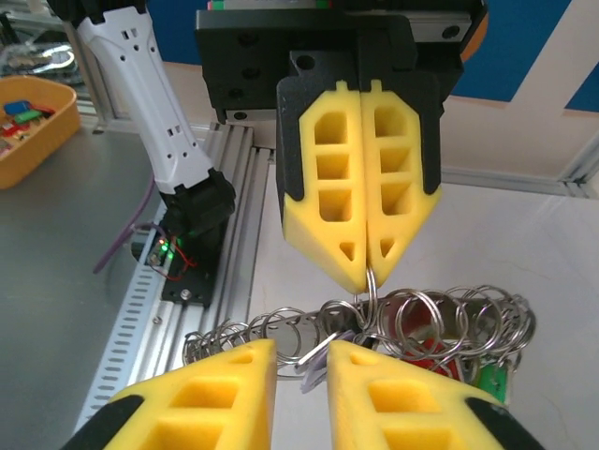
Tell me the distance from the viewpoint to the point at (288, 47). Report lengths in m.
~0.120 meters
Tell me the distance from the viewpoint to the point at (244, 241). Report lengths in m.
~0.592 meters
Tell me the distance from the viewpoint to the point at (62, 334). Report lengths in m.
~0.466 meters
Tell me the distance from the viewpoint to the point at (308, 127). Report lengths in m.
~0.112 meters
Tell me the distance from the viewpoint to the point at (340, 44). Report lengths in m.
~0.119 meters
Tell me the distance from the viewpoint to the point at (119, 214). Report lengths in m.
~0.594 meters
